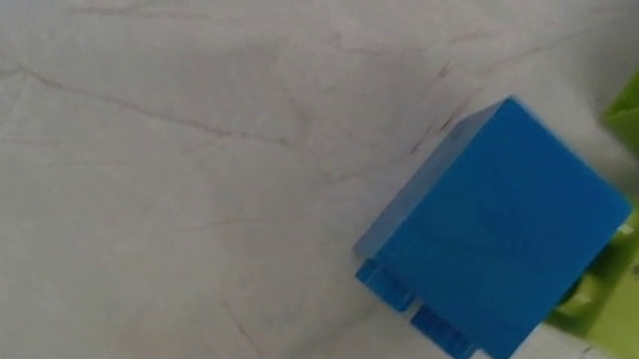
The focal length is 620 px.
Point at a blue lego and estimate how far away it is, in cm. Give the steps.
Pixel: (495, 230)
Endpoints: (414, 323), (564, 146)
Size in pixels = √((564 - 414)² + (323 - 146)²) = 232 px
True size ≈ 4.6 cm
Distance = focal length × true size / size in pixels = 620 × 4.6 / 232 = 12.3 cm
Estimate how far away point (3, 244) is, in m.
0.133
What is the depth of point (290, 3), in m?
0.136
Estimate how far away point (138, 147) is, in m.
0.135
